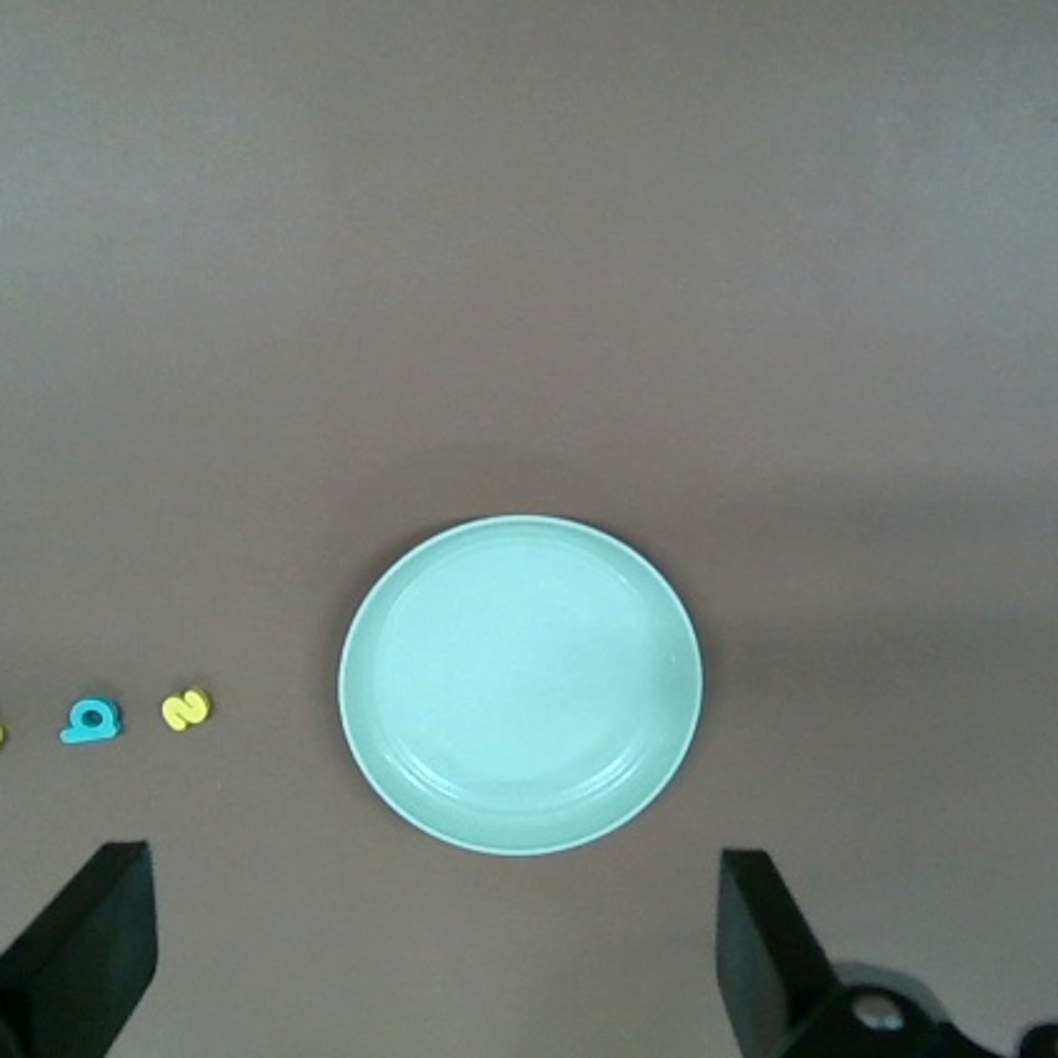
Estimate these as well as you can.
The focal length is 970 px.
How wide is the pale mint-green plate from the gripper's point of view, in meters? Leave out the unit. 0.198
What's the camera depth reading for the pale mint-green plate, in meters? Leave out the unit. 0.549
